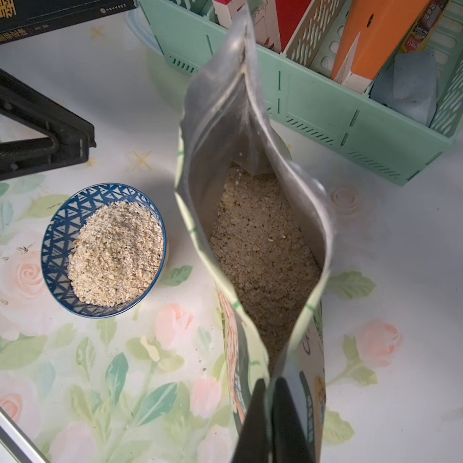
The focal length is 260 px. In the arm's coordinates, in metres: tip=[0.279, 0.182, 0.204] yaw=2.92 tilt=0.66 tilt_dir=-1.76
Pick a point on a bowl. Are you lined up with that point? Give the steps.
Bowl: pixel (100, 195)
Where the gripper would land, going straight down: (269, 327)
Gap right in the image ≈ -0.173 m
Gap up in the image ≈ 0.124 m
Image right, in the arm's axes = (cos(yaw), sin(yaw)) = (cos(2.92), sin(2.92)) = (-0.976, 0.220)
Image up, in the arm's axes = (-sin(yaw), cos(yaw)) = (-0.220, -0.976)
Move = gap right × image right + gap up × image up = -0.173 × (-0.976, 0.220) + 0.124 × (-0.220, -0.976) = (0.142, -0.159) m
Goal = tip + move = (0.279, 0.182) + (0.142, -0.159) = (0.421, 0.023) m
Distance to move = √(0.142² + (-0.159)²) = 0.213 m
Lined up (within 0.02 m)? 0.213 ≥ 0.02, so no
